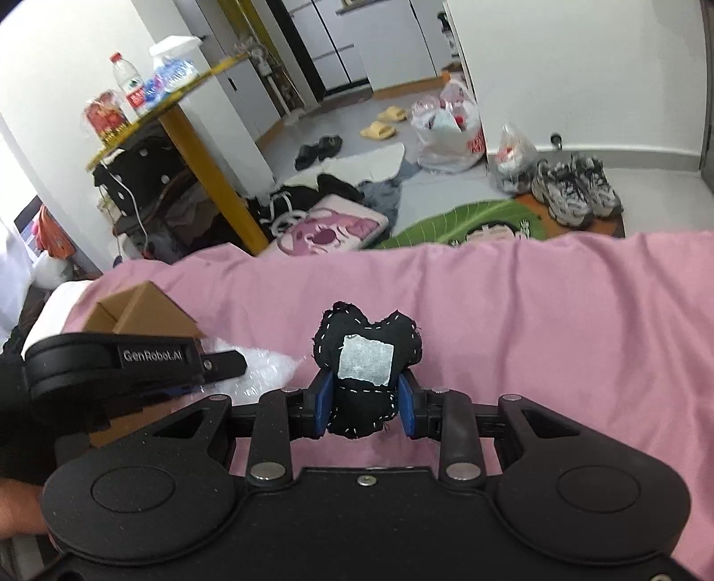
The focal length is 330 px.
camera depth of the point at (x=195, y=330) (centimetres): 29.4
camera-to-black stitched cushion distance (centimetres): 12.9
